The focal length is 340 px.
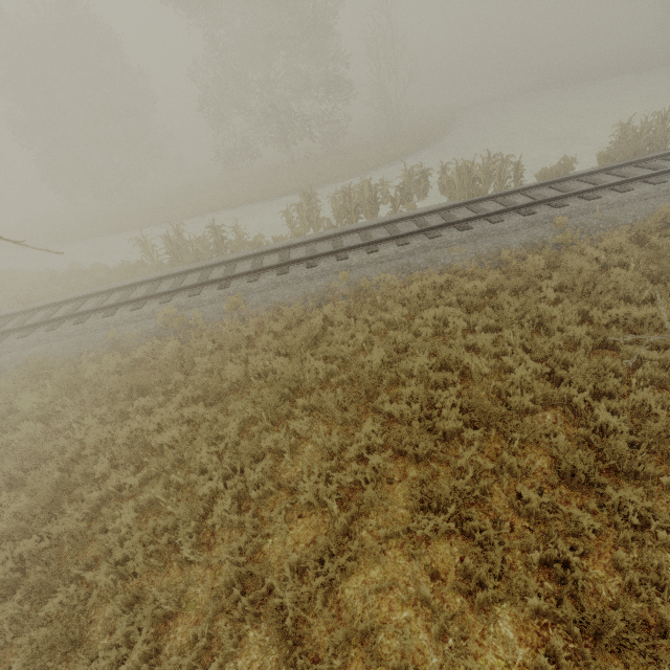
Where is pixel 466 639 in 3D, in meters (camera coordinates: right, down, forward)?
(1.42, 3.28, 3.61)

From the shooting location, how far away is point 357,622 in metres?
3.92

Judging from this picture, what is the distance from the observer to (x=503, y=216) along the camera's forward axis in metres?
10.8

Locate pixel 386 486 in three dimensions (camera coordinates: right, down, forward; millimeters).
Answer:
(798, 2330, 5160)

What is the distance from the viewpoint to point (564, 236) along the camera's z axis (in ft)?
29.4

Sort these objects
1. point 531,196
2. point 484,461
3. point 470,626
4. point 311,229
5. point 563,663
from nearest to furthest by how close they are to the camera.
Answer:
point 563,663 < point 470,626 < point 484,461 < point 531,196 < point 311,229

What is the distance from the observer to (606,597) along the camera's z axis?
364 centimetres

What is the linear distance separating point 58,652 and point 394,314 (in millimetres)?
7640

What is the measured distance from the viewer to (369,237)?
11633 mm

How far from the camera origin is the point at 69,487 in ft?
19.7

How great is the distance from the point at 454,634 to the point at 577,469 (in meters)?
2.53

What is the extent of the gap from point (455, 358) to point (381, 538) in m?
3.59

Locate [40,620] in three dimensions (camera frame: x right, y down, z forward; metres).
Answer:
(-3.93, 3.80, 4.46)

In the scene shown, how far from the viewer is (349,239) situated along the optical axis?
12039mm

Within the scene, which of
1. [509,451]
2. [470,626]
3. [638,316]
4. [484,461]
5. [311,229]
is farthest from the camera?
[311,229]

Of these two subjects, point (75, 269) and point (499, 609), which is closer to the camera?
point (499, 609)

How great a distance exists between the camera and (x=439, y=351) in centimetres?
674

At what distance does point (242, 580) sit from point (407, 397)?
3714 millimetres

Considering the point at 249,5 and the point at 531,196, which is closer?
the point at 531,196

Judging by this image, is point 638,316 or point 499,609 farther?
point 638,316
